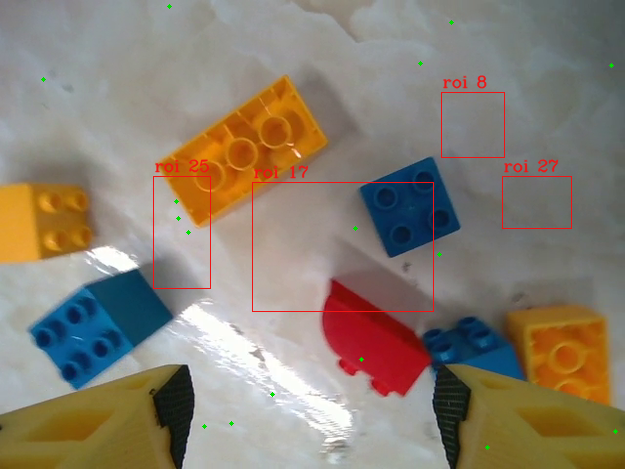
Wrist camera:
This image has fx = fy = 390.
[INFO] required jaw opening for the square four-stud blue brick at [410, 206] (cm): 3
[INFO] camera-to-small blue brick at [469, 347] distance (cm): 15
